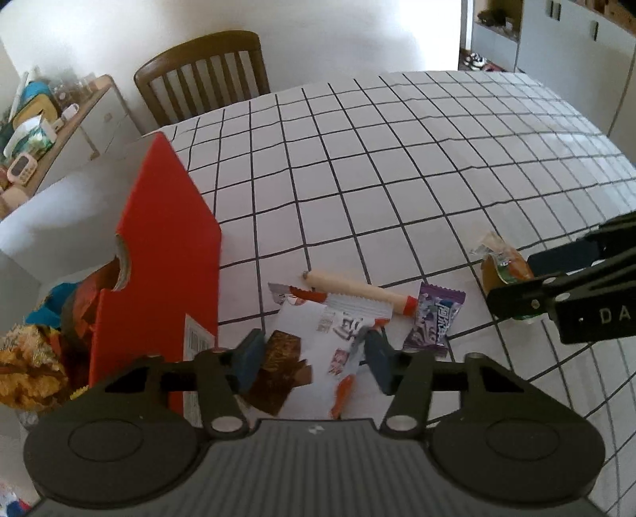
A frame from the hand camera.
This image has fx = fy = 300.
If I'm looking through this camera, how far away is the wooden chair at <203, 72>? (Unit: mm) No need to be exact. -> About 767 mm
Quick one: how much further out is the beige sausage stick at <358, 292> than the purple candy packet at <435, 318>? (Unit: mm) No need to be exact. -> About 25 mm
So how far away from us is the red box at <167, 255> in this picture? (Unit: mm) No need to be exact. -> About 147 mm
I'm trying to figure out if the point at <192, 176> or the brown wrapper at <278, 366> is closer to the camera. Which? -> The brown wrapper at <278, 366>
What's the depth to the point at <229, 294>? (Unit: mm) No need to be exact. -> About 209 mm
